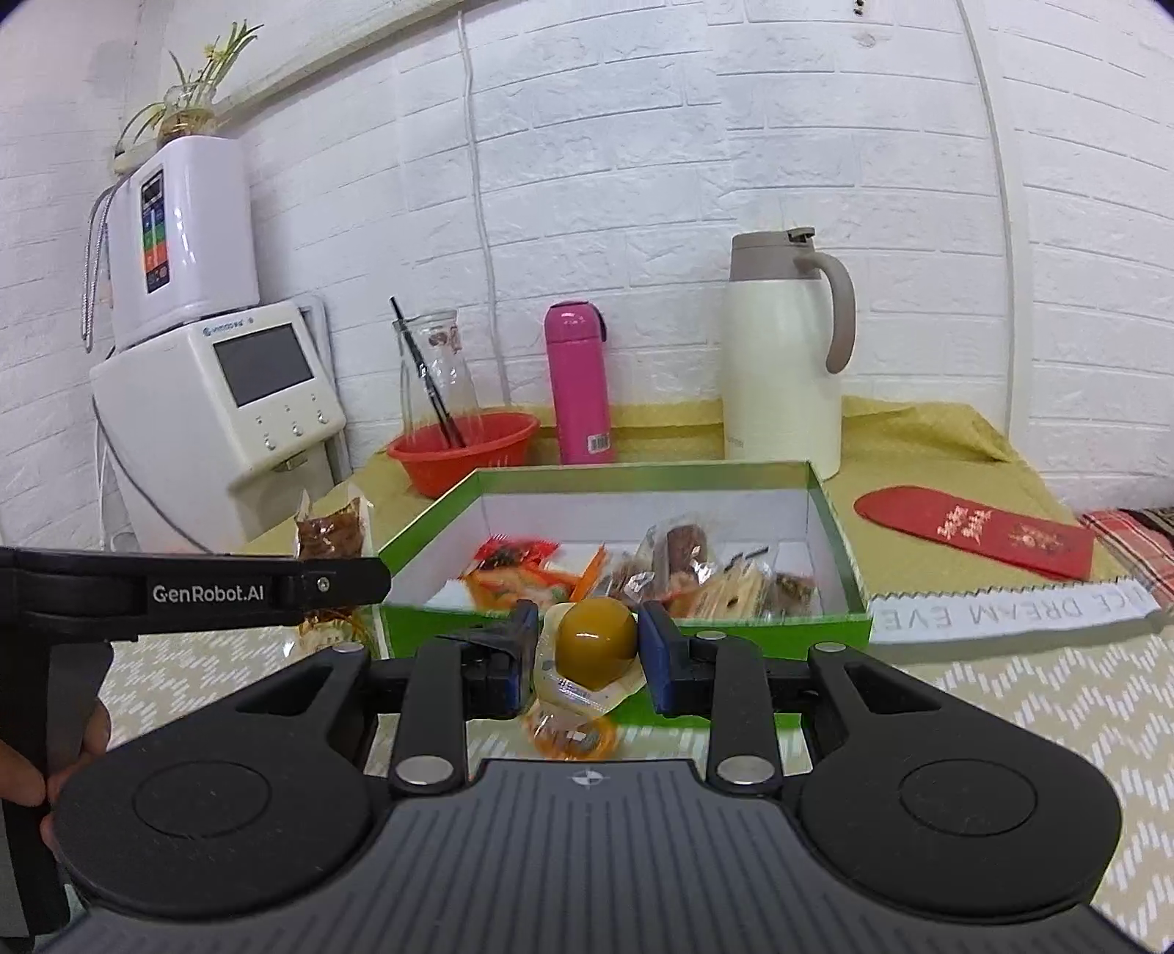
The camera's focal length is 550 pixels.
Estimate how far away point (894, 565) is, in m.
0.35
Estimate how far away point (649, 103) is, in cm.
53.6
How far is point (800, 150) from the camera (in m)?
0.51
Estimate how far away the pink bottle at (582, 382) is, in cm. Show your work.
Physical span ≈ 6.0 cm
Edges: (551, 384), (606, 381)
Apparent span = √((606 - 551)² + (384 - 381)²) = 55 px
Distance = focal length · physical span / apparent span = 550 · 6.0 / 55 = 60.0 cm
